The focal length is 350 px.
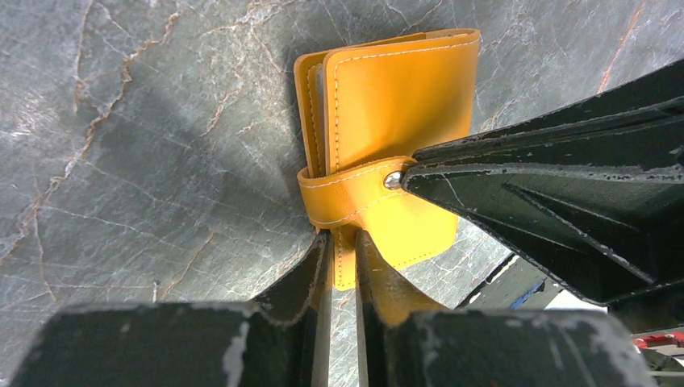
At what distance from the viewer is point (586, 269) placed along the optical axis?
12.0 centimetres

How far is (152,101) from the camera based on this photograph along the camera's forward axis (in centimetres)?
10.1

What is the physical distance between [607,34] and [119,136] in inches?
10.23

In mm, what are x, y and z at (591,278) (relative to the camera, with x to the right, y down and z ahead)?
(84, 29, 119)

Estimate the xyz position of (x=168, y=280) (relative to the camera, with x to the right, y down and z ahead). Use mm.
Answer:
(-65, 32, 127)

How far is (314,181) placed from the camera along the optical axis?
12.3 cm

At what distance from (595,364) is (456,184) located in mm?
89

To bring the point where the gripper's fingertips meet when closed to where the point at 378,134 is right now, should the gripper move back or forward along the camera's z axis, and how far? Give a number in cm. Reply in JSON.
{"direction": "back", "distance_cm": 2.6}

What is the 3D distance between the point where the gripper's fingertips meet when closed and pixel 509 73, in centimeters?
11.9

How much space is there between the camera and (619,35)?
21.5 centimetres

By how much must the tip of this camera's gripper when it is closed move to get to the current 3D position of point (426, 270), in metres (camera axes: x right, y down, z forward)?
(0.050, 0.027, 0.062)

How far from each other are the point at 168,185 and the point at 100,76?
3.6 cm

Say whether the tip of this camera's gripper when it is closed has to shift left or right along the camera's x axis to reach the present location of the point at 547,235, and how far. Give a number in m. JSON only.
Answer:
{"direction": "right", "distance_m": 0.072}

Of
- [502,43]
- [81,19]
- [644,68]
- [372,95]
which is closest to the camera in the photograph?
[81,19]

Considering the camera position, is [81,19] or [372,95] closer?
[81,19]

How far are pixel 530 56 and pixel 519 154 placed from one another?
107mm

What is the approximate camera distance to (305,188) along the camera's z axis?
0.12m

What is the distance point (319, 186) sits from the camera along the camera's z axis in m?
0.12

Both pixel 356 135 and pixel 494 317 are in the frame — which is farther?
pixel 356 135

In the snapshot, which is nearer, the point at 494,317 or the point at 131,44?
the point at 494,317

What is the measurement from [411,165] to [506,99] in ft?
0.30

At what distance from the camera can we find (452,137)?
145 mm

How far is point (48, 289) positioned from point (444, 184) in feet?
0.43

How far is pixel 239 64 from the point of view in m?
0.11

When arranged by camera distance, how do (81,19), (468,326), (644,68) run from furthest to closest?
(644,68), (81,19), (468,326)

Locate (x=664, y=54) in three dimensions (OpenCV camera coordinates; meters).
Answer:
(0.235, -0.104, 0.256)

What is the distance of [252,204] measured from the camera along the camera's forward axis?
132mm
